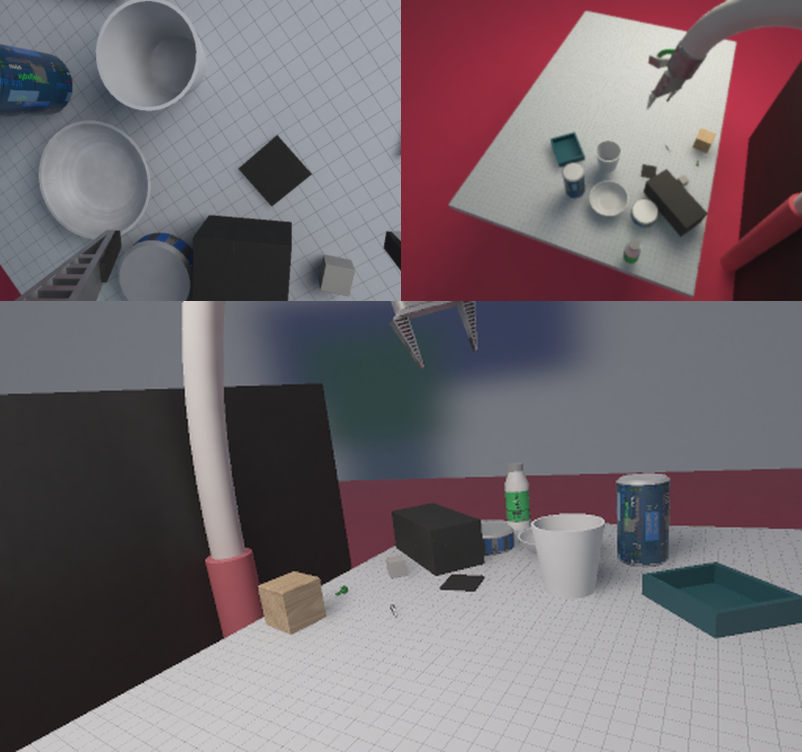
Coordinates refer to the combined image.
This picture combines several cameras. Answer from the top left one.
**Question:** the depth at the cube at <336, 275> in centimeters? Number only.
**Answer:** 38.0

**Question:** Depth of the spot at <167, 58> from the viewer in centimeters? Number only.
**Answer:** 41.6

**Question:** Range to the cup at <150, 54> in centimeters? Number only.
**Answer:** 41.6

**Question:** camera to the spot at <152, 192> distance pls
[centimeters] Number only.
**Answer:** 44.0

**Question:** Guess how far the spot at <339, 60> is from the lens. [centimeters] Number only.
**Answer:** 38.5

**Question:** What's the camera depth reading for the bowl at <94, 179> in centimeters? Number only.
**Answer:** 44.9

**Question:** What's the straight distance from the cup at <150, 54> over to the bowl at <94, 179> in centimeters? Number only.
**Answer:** 14.9

